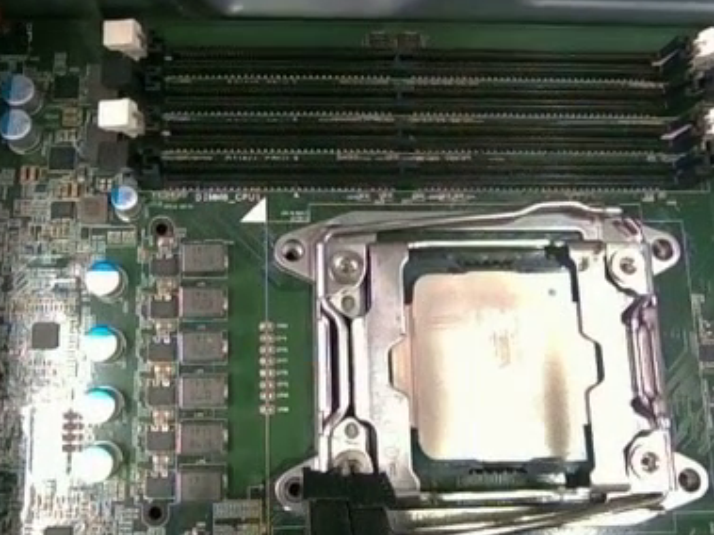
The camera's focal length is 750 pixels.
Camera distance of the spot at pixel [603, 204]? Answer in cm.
19.7
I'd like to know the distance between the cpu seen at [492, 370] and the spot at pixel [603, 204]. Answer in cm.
5.5
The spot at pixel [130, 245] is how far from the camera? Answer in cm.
18.2
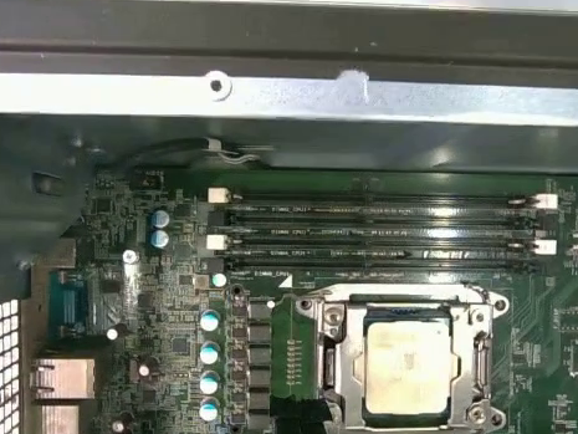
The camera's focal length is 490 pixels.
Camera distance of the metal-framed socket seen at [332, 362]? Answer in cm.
23.1
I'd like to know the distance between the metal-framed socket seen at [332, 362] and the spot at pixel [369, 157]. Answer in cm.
9.7
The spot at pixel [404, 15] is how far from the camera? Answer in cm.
8.5
